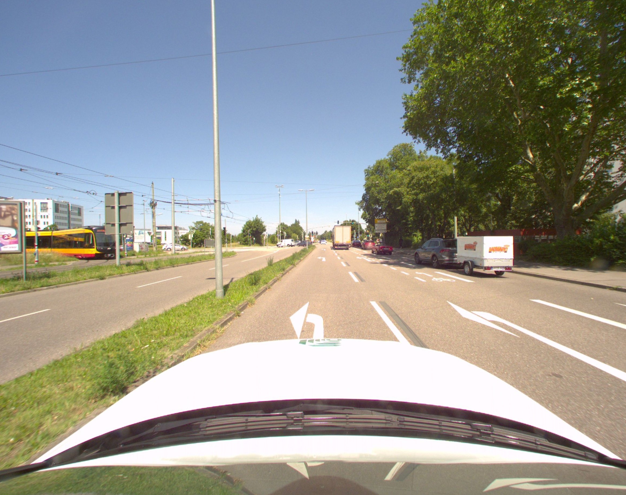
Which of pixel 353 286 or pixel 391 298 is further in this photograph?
pixel 353 286

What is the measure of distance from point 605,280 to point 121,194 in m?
22.3

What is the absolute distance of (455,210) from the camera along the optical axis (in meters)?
27.8

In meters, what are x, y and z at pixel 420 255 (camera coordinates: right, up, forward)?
(6.70, -0.46, 16.12)

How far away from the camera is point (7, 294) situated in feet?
28.8

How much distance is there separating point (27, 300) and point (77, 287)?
2.41 m

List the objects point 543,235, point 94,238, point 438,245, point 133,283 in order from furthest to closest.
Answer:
1. point 94,238
2. point 543,235
3. point 438,245
4. point 133,283

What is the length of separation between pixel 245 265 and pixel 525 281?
14.5 metres

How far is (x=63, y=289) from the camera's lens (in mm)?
9916

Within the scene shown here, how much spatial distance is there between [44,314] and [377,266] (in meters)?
13.2

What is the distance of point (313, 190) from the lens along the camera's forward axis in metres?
38.1

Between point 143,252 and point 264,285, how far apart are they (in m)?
33.2

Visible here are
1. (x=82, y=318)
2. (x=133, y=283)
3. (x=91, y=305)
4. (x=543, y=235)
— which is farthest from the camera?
(x=543, y=235)

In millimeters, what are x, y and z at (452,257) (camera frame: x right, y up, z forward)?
(7049, -506, 13067)

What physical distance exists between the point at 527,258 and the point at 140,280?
2140 cm

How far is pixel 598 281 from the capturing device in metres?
8.44

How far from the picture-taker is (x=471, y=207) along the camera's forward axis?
29774 millimetres

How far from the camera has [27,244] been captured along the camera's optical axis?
10.3 meters

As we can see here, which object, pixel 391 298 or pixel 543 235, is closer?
pixel 391 298

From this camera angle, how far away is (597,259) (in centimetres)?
1105

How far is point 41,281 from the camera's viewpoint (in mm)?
10546

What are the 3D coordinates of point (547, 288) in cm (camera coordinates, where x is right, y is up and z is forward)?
(720, -125, 792)
